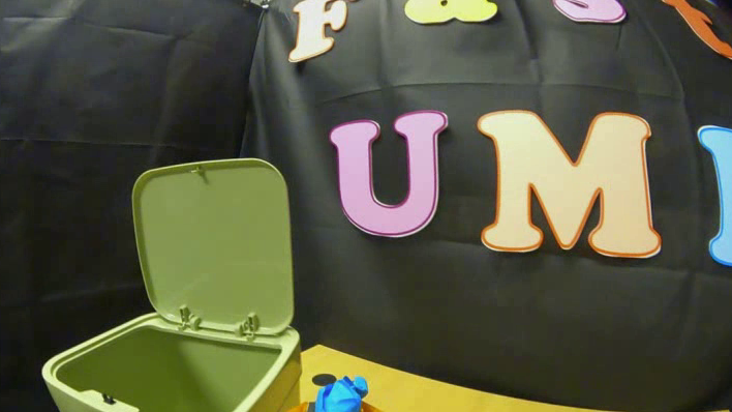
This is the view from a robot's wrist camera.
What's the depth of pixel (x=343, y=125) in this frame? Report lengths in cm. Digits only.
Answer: 80.7
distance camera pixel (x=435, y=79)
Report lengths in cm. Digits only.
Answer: 68.7
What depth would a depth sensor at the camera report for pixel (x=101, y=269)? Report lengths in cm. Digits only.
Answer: 73.8
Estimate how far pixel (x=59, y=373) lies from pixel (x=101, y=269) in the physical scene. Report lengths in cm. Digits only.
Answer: 77.7
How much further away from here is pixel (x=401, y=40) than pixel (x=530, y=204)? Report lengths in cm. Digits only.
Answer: 19.6
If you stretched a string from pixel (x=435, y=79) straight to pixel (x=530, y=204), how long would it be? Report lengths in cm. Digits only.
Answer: 35.5
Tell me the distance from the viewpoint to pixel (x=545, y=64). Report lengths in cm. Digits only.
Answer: 56.0
